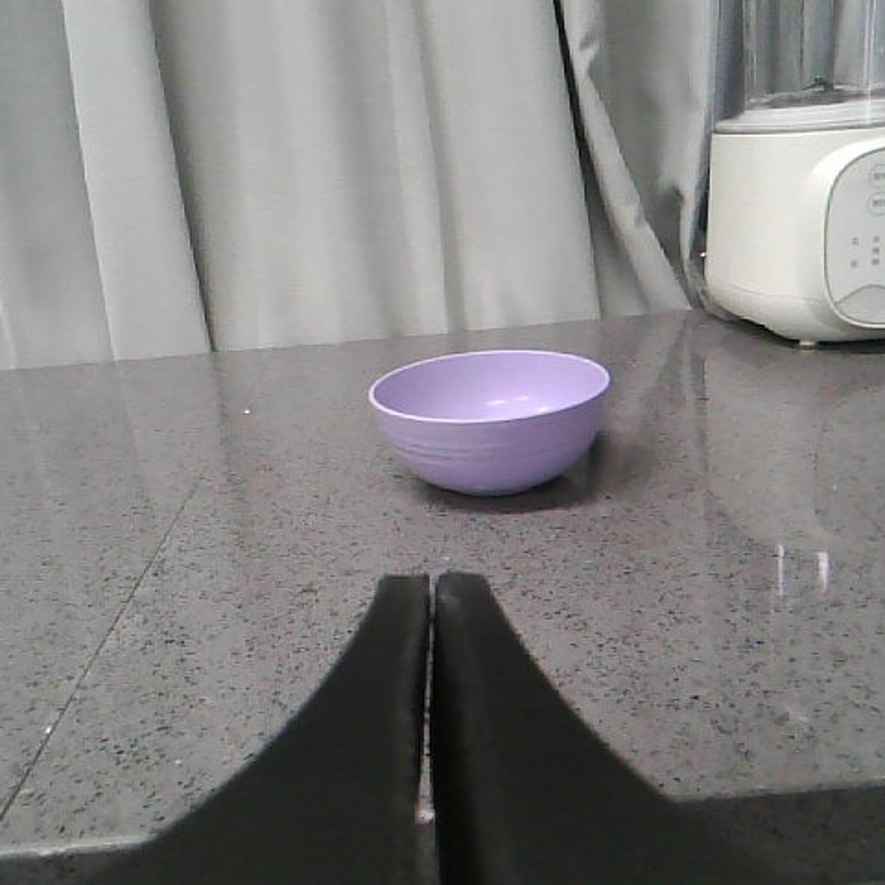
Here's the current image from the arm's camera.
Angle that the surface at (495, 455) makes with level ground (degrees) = 67
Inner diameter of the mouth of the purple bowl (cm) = 12.5
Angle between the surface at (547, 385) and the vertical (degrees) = 13
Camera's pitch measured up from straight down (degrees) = 70
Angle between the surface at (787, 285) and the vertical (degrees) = 5
